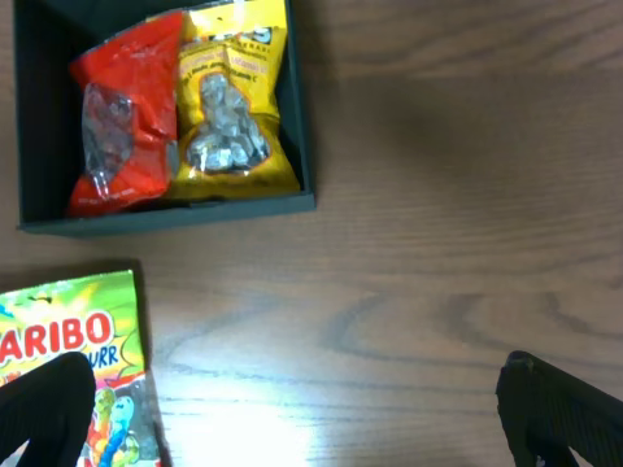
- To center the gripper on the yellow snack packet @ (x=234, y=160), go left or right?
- Left
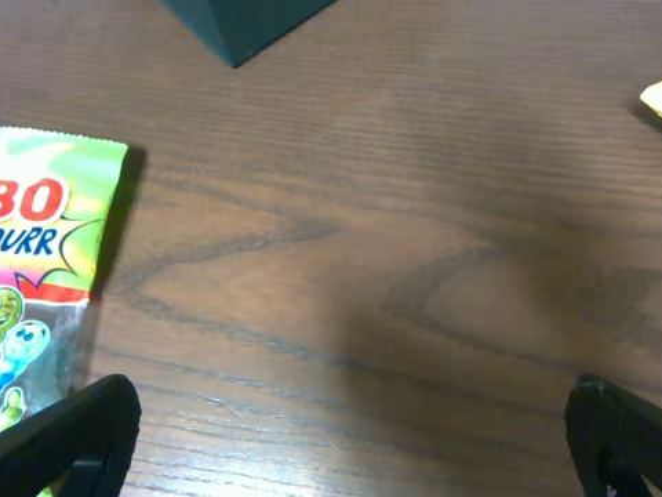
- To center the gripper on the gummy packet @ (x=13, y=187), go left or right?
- Left
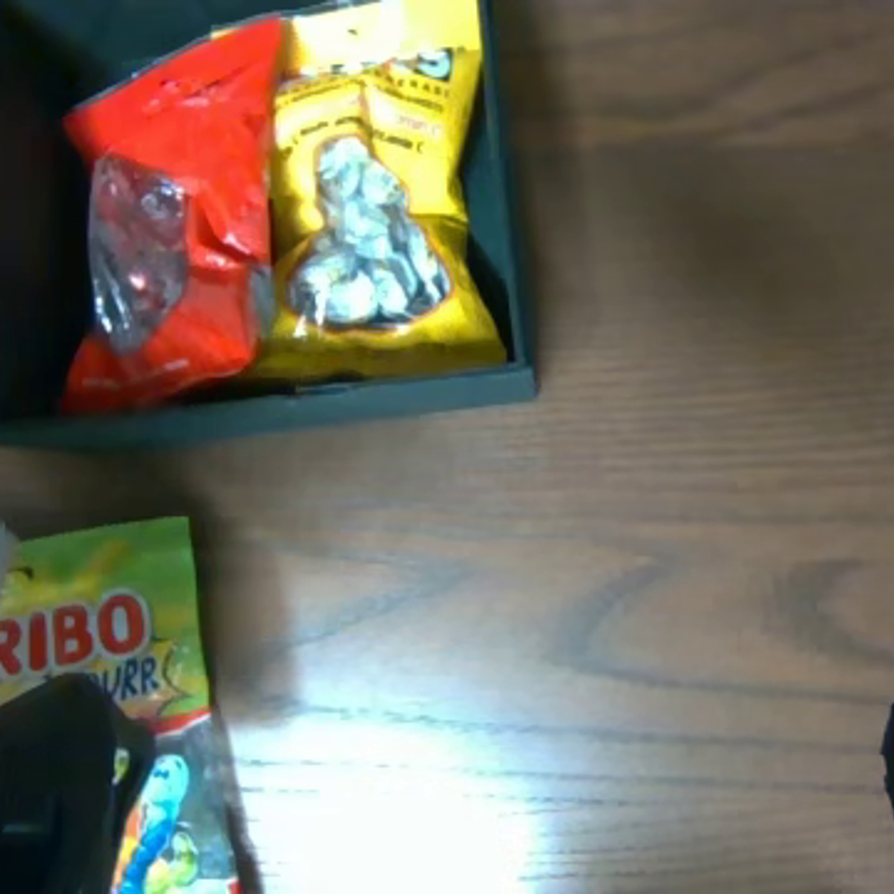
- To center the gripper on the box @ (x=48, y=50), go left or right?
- Left
